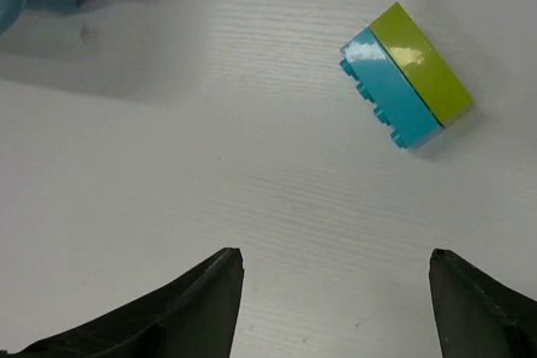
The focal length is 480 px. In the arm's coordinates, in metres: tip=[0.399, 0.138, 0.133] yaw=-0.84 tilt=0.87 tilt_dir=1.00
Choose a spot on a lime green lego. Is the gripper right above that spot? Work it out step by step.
Lime green lego: pixel (427, 71)
Going straight down, the gripper lands at: (402, 223)
Error right in the image ~ 0.017 m
Error up in the image ~ 0.077 m
Image right, in the arm's axes = (cos(yaw), sin(yaw)) = (cos(-0.84), sin(-0.84)) = (0.667, -0.745)
Image up, in the arm's axes = (-sin(yaw), cos(yaw)) = (0.745, 0.667)
Move = error right * image right + error up * image up = 0.017 * (0.667, -0.745) + 0.077 * (0.745, 0.667) = (0.069, 0.039) m
Goal = tip + move = (0.399, 0.138) + (0.069, 0.039) = (0.468, 0.177) m
Distance to move = sqrt(0.069**2 + 0.039**2) = 0.079 m
Lined up (within 0.02 m)? 0.079 >= 0.02, so no
